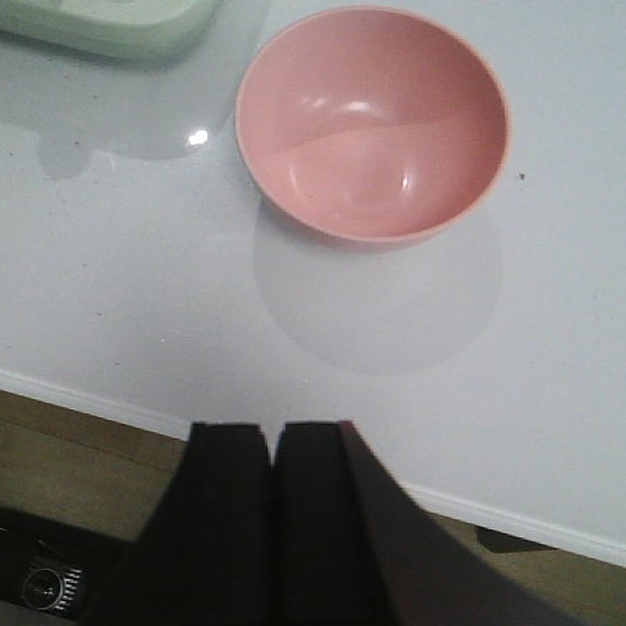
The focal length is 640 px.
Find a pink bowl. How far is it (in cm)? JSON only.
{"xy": [373, 116], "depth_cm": 36.3}
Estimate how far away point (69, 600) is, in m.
0.840
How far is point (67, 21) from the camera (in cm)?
34.1
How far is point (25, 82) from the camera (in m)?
0.389
